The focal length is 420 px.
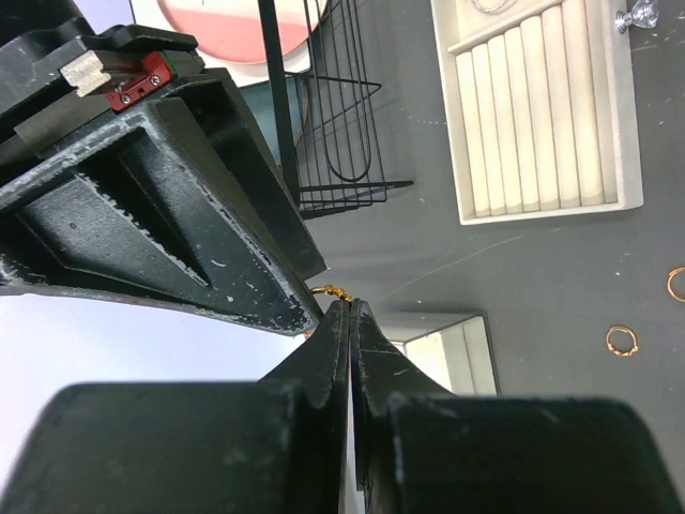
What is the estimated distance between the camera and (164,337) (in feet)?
2.057

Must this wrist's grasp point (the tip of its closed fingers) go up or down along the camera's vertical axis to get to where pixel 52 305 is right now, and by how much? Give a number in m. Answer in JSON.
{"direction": "down", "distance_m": 0.045}

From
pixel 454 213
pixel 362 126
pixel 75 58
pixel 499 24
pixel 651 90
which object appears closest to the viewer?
pixel 75 58

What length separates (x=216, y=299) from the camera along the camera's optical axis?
12.8cm

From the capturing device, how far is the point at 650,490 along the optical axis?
0.029 metres

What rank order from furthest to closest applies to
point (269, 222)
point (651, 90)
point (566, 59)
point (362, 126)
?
point (362, 126)
point (566, 59)
point (651, 90)
point (269, 222)

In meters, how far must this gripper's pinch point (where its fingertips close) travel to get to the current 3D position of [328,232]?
0.460

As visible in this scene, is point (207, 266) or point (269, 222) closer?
point (207, 266)

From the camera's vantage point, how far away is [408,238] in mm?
468

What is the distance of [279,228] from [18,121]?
86mm

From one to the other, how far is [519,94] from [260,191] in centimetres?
24.7

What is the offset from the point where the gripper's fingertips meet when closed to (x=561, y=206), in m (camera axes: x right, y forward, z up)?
(0.155, 0.154, 0.057)

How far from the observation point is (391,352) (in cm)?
9.6

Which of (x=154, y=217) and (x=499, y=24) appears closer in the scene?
(x=154, y=217)

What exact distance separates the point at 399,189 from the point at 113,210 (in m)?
0.381

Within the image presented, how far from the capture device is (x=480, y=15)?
1.121 feet

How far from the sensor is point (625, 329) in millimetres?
295

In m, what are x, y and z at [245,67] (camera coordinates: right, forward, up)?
(-0.126, 0.512, 0.234)

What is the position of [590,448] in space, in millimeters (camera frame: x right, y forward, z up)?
(18, 31, -14)

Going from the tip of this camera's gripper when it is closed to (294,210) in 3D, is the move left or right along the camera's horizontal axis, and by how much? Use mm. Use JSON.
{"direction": "left", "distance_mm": 22}

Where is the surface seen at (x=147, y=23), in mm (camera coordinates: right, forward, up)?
(-244, 501, 284)

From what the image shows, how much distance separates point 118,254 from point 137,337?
555 millimetres

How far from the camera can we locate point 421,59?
40.8cm

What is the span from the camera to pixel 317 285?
66.1 cm

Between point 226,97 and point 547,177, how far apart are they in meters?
0.250

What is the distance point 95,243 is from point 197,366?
58.5 centimetres
